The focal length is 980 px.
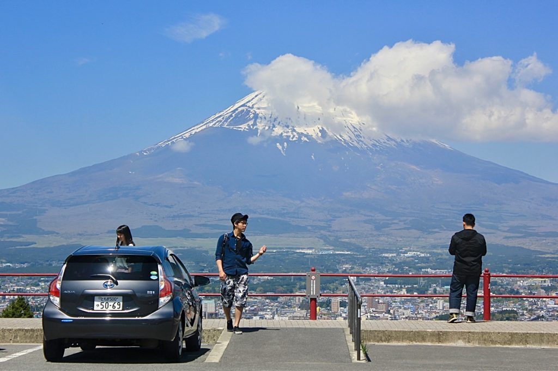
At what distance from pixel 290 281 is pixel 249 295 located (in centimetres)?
4006

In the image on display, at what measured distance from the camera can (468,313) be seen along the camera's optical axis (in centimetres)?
1573

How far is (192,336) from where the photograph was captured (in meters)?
12.6

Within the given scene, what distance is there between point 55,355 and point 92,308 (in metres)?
0.91

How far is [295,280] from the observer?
2264 inches

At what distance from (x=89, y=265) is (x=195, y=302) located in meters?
2.00

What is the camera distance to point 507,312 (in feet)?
67.5

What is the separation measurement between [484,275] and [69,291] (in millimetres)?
8215

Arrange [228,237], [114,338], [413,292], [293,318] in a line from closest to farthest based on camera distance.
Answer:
[114,338], [228,237], [293,318], [413,292]

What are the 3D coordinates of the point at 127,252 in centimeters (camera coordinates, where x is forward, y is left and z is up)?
(1102, 170, -75)

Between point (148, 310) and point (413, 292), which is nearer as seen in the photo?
point (148, 310)

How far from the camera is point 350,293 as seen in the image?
564 inches

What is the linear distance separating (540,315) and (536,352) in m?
6.56

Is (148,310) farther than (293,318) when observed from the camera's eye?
No

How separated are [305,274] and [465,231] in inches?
134

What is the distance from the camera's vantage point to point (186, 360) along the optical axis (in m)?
11.7

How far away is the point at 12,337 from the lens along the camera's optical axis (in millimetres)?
14070

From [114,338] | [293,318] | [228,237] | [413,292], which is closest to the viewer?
[114,338]

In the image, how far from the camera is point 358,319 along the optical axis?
11867mm

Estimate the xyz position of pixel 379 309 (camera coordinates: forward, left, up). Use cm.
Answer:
(2047, -209, -258)

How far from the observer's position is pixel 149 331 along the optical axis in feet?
35.6

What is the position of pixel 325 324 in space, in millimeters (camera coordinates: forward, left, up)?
(15641, -741, -2213)
